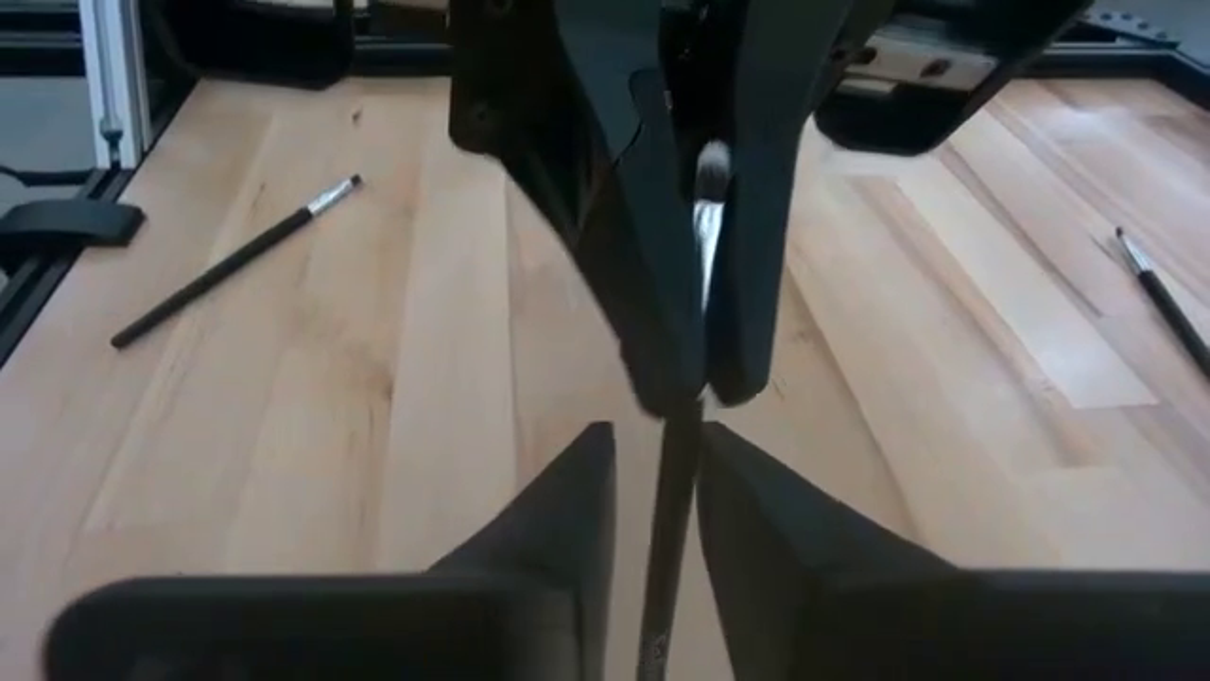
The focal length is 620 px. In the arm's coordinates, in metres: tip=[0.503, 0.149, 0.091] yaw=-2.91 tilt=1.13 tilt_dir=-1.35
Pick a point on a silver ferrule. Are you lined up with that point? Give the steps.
Silver ferrule: pixel (709, 209)
Spot straight below the gripper: (659, 447)
Offset right in the image ≈ 0.006 m
Offset up in the image ≈ 0.020 m
Image right, in the arm's axes = (cos(yaw), sin(yaw)) = (cos(-2.91), sin(-2.91)) = (-0.973, -0.230)
Image up, in the arm's axes = (-sin(yaw), cos(yaw)) = (0.230, -0.973)
Move = offset right * image right + offset up * image up = 0.006 * (-0.973, -0.230) + 0.020 * (0.230, -0.973) = (-0.001, -0.021) m
New position = tip + move = (0.503, 0.149) + (-0.001, -0.021) = (0.502, 0.128) m
Distance to move = sqrt((-0.001)^2 + (-0.021)^2) = 0.021 m
Lined up (within 0.02 m)? 0.021 >= 0.02, so no
